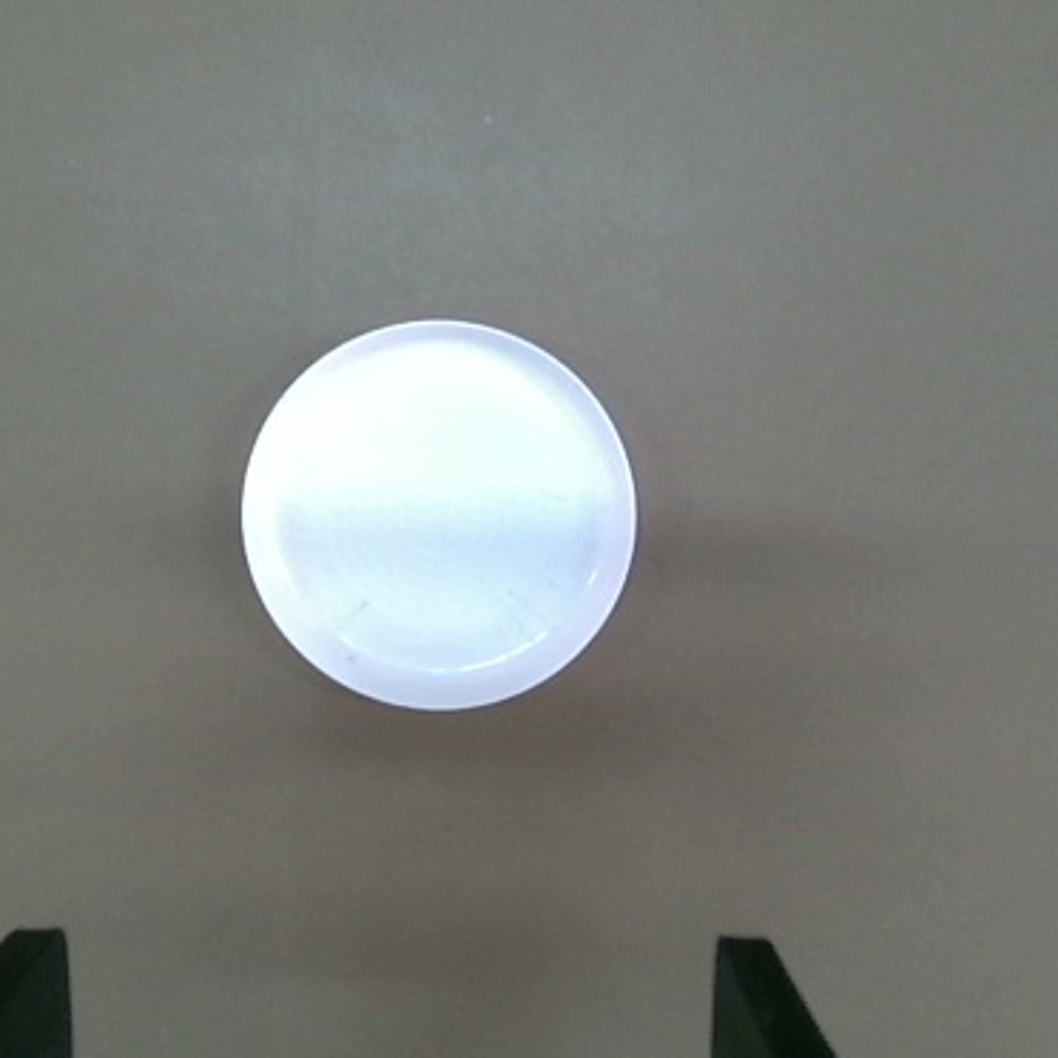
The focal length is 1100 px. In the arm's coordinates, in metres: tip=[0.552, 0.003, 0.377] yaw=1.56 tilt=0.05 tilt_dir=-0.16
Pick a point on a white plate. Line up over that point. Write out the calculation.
White plate: at (439, 516)
Going straight down, the gripper lands at: (450, 556)
Error right in the picture ~ -0.005 m
Error up in the picture ~ 0.019 m
Picture right, in the arm's axes = (cos(yaw), sin(yaw)) = (cos(1.56), sin(1.56)) = (0.011, 1.000)
Picture up, in the arm's axes = (-sin(yaw), cos(yaw)) = (-1.000, 0.011)
Move = error right * picture right + error up * picture up = -0.005 * (0.011, 1.000) + 0.019 * (-1.000, 0.011) = (-0.019, -0.005) m
New position = tip + move = (0.552, 0.003) + (-0.019, -0.005) = (0.533, -0.002) m
Length of the move = sqrt((-0.019)**2 + (-0.005)**2) = 0.01965 m
Lined up to begin with (within 0.02 m)? 0.01965 < 0.02, so yes
